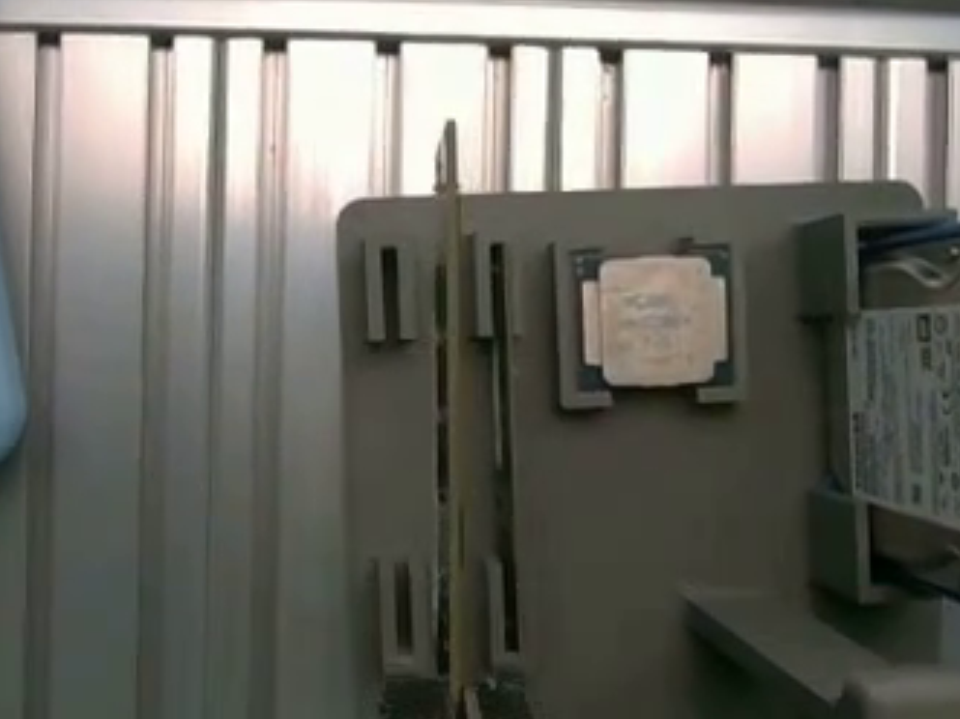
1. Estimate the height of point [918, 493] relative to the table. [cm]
7.6 cm
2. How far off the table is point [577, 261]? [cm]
1.8 cm
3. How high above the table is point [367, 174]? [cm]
0.0 cm
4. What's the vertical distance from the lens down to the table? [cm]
40.4 cm
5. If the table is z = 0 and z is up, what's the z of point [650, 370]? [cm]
2.2 cm
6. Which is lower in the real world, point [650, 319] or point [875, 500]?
point [650, 319]
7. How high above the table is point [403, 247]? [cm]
2.4 cm
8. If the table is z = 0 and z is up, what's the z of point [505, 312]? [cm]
3.4 cm
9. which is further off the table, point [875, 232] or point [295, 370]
point [875, 232]
